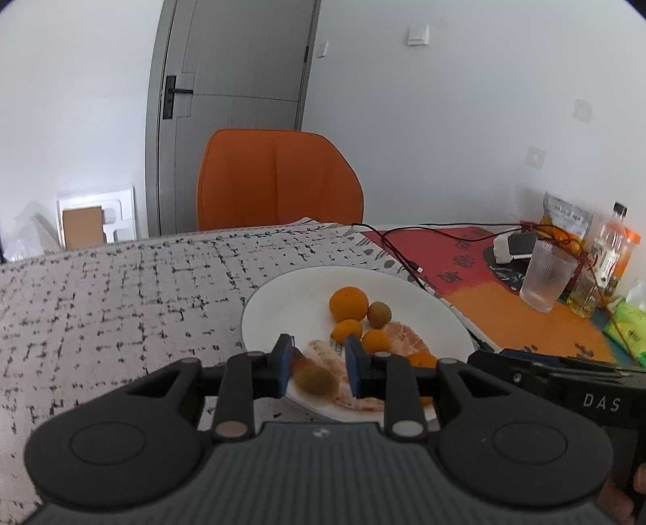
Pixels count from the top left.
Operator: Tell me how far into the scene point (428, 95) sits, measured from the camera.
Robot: 87.3 centimetres
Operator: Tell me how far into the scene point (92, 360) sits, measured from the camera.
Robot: 19.4 centimetres
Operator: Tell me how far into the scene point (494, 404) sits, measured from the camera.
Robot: 6.2 centimetres
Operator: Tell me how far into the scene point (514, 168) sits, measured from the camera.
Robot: 67.8 centimetres
